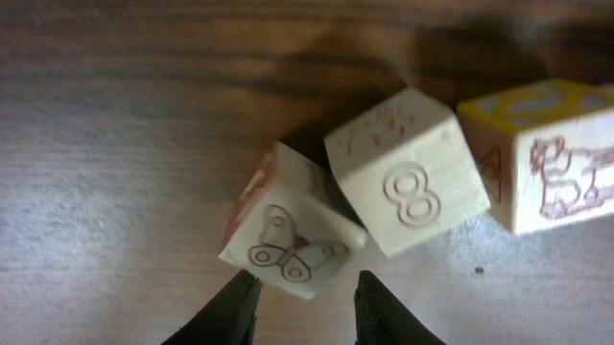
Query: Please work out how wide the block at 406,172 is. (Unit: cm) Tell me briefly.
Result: About 3 centimeters, judging by the image.
